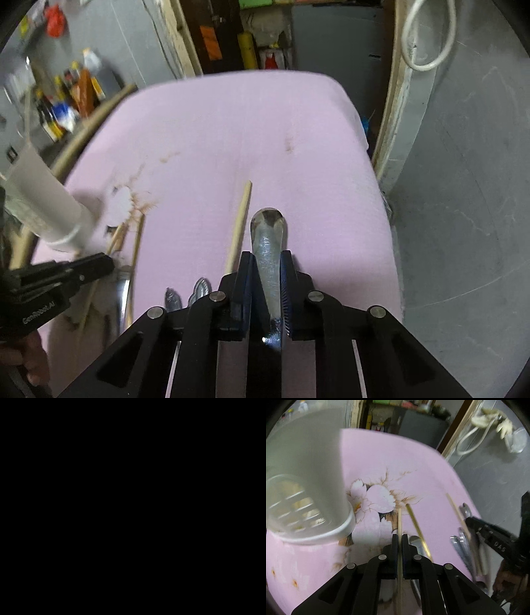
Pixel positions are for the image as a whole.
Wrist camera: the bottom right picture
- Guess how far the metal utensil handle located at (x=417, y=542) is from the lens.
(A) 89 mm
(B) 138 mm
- B
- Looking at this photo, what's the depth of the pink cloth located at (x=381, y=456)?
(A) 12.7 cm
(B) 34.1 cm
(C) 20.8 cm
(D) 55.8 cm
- C
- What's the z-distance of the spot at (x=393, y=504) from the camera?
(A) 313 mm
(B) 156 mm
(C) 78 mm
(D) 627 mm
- B
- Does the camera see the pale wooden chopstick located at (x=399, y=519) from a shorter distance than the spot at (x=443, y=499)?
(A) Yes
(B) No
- A
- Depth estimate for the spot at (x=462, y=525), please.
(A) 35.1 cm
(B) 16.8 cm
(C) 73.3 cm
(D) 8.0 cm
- B
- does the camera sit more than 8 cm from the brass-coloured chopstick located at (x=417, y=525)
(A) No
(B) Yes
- B
